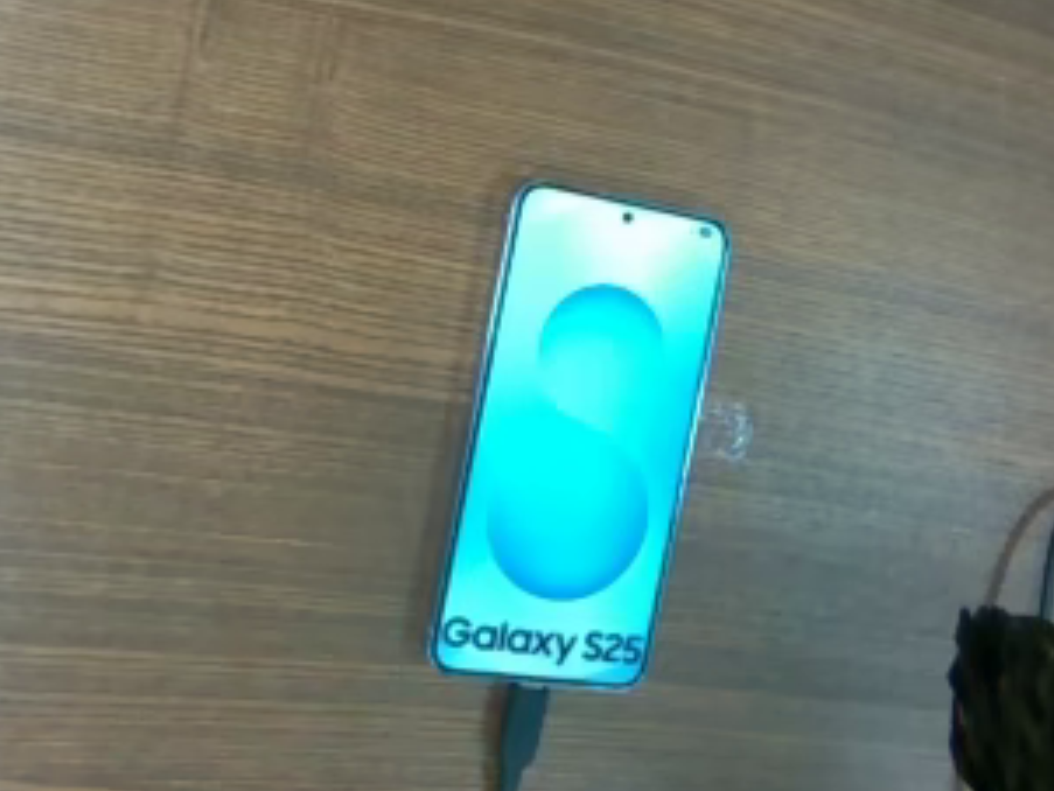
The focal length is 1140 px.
### Could you tell me how long the phone is in the real world?
14.5 centimetres

### Find the depth of the phone.
33.9 centimetres

